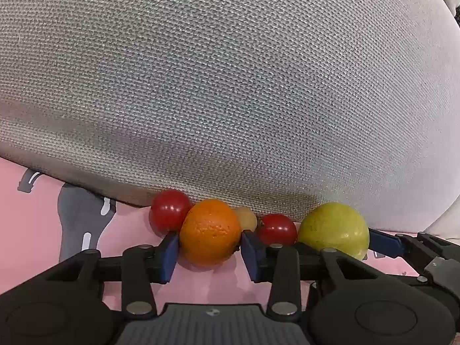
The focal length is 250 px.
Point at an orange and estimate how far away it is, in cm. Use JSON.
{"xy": [210, 233], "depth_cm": 13.5}
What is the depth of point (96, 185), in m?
0.164
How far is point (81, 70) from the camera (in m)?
0.116
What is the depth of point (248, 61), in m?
0.127
